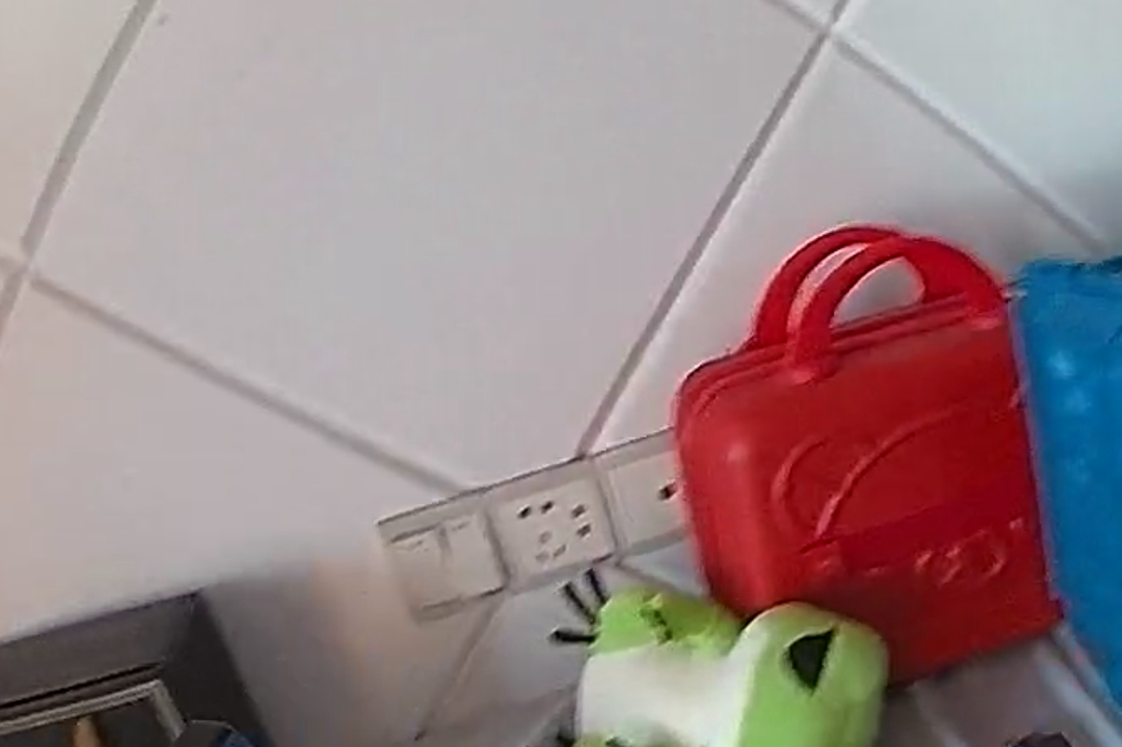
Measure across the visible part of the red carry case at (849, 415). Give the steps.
True size ~ 29.3 cm
Opposite edges: (820, 235), (891, 673)
Size in pixels = sqrt((891 - 820)**2 + (673 - 235)**2) = 444 px
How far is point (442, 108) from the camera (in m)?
0.66
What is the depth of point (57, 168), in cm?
60.8
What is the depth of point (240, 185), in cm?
64.2
